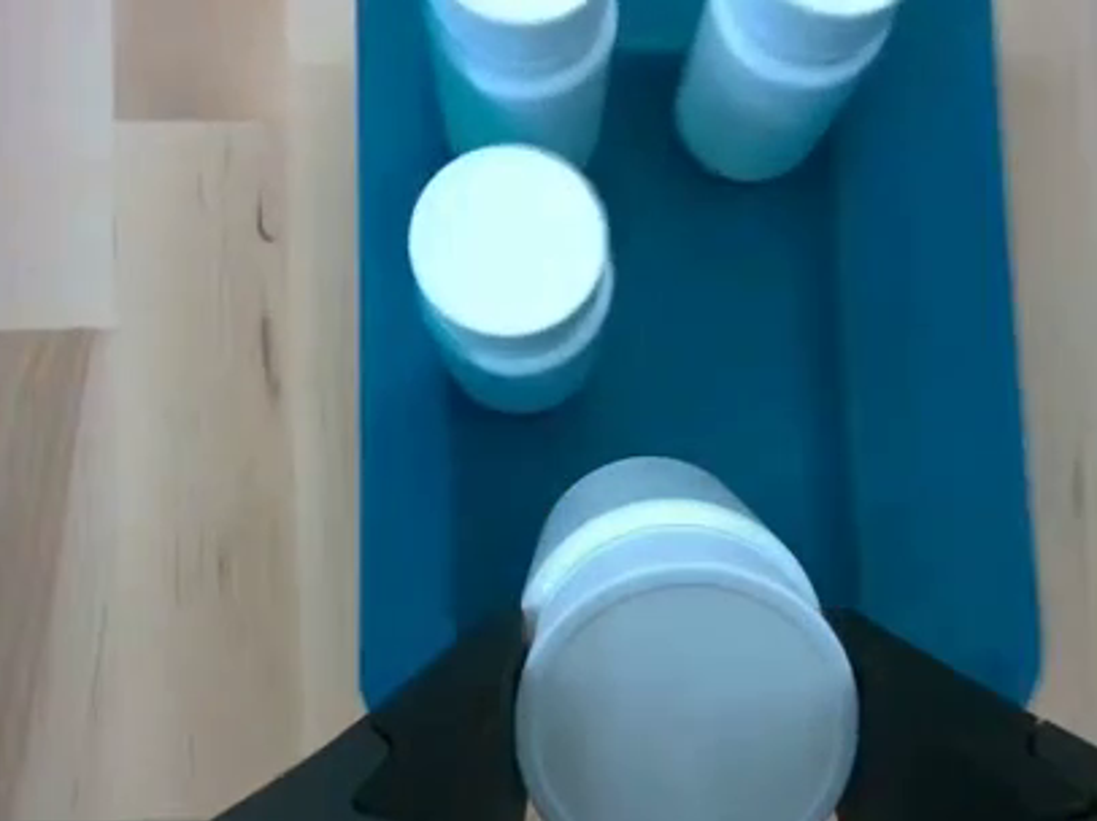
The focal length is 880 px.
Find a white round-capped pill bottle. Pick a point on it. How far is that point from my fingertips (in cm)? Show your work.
Where the fingertips would meet: at (675, 648), depth ≈ 11.0 cm
White round-capped pill bottle: at (682, 706), depth ≈ 8.9 cm
Forward = object depth − fingertip depth = 8.9 − 11.0 = -2.1 cm
Right of the fingertips ≈ -0.1 cm
Down from the fingertips ≈ 0.2 cm
Total distance = √(forward² + right² + down²) = √((-2.1)² + (-0.1)² + 0.2²) = 2.1 cm
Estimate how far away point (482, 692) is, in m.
0.080
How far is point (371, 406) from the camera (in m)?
0.163
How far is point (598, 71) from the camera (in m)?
0.184
